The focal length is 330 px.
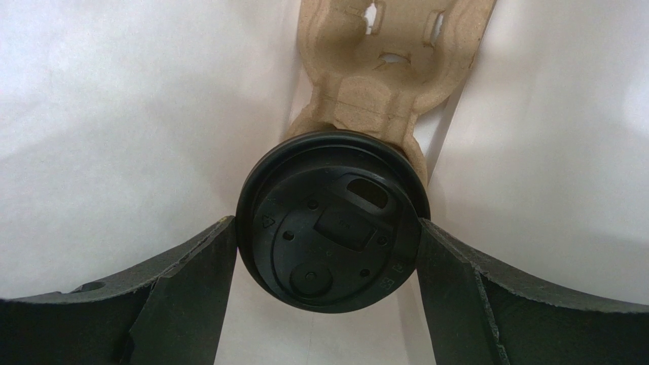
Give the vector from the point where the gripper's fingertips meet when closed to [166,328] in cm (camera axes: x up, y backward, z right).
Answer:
(-1.7, 6.7, -4.0)

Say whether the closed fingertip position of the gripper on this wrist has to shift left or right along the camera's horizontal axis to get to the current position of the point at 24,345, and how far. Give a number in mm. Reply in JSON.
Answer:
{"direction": "left", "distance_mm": 44}

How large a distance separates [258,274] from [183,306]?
56 mm

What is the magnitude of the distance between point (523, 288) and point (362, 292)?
0.264 ft

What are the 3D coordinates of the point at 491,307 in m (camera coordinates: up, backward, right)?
(-0.030, -0.079, 0.039)

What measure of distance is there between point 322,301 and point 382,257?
0.03 metres

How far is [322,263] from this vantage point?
0.14 metres

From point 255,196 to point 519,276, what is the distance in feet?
0.33

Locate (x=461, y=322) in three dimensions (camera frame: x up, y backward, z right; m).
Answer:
(-0.041, -0.097, 0.039)

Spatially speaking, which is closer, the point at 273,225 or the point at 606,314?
the point at 606,314

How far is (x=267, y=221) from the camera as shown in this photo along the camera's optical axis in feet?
0.44

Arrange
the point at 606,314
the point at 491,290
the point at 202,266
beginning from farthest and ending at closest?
1. the point at 202,266
2. the point at 491,290
3. the point at 606,314

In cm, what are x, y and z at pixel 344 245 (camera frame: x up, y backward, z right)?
(-2.5, -13.9, 0.6)

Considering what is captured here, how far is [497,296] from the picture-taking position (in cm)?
7.7

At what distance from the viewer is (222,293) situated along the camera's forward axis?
125 mm

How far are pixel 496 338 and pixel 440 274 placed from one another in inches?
1.49

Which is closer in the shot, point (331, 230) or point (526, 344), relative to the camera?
point (526, 344)

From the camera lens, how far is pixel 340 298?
5.76 inches

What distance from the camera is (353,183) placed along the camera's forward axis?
135 mm

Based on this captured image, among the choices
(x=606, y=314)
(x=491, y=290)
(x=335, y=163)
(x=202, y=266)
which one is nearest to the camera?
(x=606, y=314)

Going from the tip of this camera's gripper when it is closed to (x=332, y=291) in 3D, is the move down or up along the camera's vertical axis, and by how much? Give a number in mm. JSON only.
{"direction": "down", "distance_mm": 28}

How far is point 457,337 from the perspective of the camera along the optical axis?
3.92 inches

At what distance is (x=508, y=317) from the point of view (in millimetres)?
72

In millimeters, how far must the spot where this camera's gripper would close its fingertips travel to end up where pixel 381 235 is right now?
25

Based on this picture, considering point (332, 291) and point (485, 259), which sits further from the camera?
point (332, 291)

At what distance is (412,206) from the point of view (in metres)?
0.14
